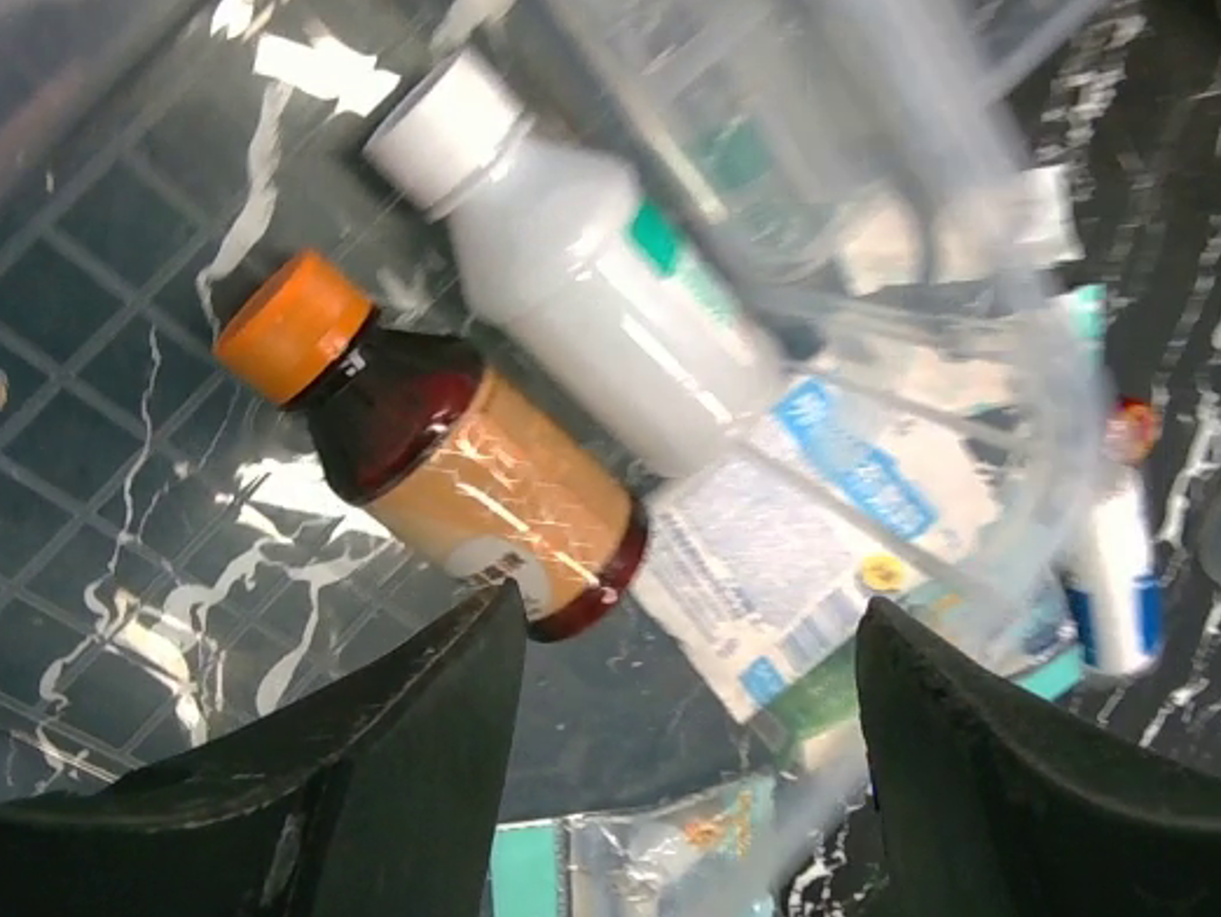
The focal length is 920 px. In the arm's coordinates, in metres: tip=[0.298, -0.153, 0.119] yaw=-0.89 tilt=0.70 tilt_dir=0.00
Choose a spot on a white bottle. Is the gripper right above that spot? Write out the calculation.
White bottle: pixel (581, 277)
Where the gripper would land: (561, 495)
Offset right in the image: about 0.007 m
Offset up in the image: about 0.046 m
Image right, in the arm's axes = (cos(yaw), sin(yaw)) = (cos(-0.89), sin(-0.89)) = (0.629, -0.777)
Image up, in the arm's axes = (-sin(yaw), cos(yaw)) = (0.777, 0.629)
Move = offset right * image right + offset up * image up = 0.007 * (0.629, -0.777) + 0.046 * (0.777, 0.629) = (0.040, 0.023) m
New position = tip + move = (0.298, -0.153) + (0.040, 0.023) = (0.338, -0.130) m
Length of the move = sqrt(0.040^2 + 0.023^2) = 0.046 m
Lined up (within 0.02 m)? 0.046 >= 0.02, so no
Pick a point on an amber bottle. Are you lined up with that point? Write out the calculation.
Amber bottle: pixel (445, 457)
Where the gripper would land: (561, 495)
Offset right in the image: about -0.024 m
Offset up in the image: about 0.012 m
Image right, in the arm's axes = (cos(yaw), sin(yaw)) = (cos(-0.89), sin(-0.89)) = (0.629, -0.777)
Image up, in the arm's axes = (-sin(yaw), cos(yaw)) = (0.777, 0.629)
Move = offset right * image right + offset up * image up = -0.024 * (0.629, -0.777) + 0.012 * (0.777, 0.629) = (-0.006, 0.026) m
New position = tip + move = (0.298, -0.153) + (-0.006, 0.026) = (0.292, -0.127) m
Length of the move = sqrt((-0.006)^2 + 0.026^2) = 0.027 m
Lined up (within 0.02 m)? 0.027 >= 0.02, so no
